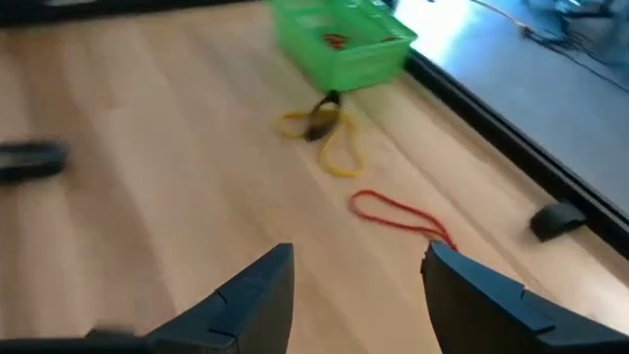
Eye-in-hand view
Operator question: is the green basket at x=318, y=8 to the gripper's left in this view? Yes.
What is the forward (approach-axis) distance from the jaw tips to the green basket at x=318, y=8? ~41.8 centimeters.
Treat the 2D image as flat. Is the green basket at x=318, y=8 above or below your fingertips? Above.
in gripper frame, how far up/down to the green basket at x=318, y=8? Up: 10.5 centimeters.
